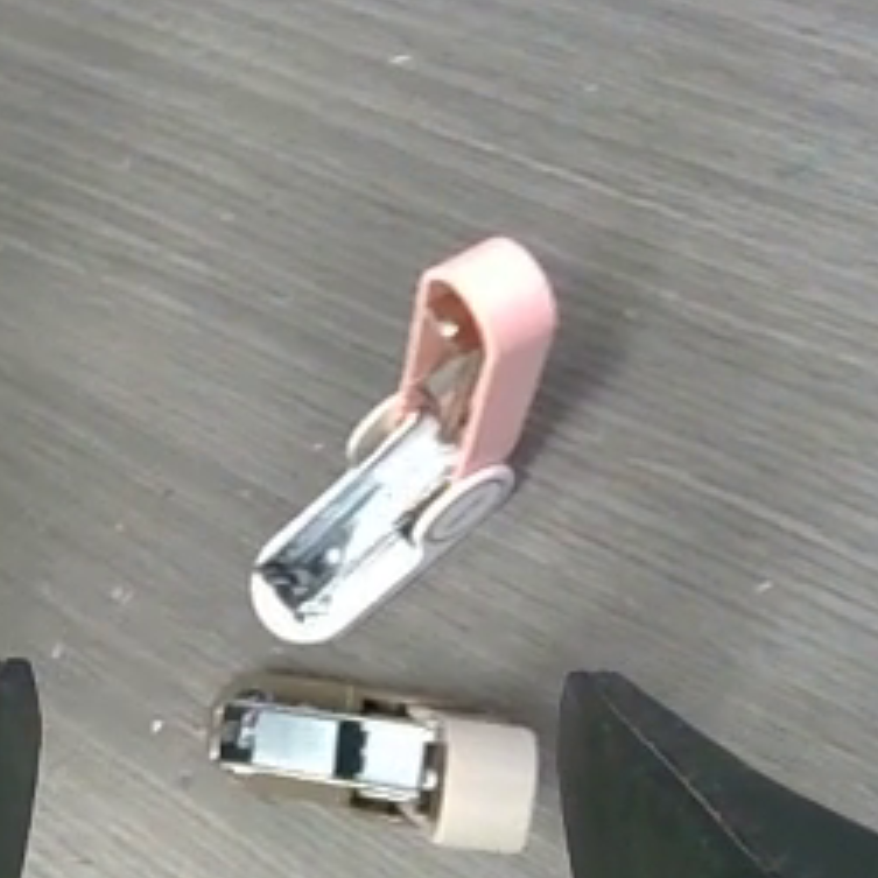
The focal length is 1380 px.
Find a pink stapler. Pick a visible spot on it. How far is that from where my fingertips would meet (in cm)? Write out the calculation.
Where the fingertips would meet: at (293, 698), depth ≈ 14.9 cm
Pink stapler: at (428, 473), depth ≈ 29.5 cm
Forward = object depth − fingertip depth = 29.5 − 14.9 = 14.6 cm
Right of the fingertips ≈ 2.7 cm
Down from the fingertips ≈ -3.1 cm
Total distance = √(forward² + right² + down²) = √(14.6² + 2.7² + (-3.1)²) = 15.2 cm
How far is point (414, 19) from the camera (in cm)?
33.3
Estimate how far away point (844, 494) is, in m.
0.281
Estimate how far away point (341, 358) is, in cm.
32.9
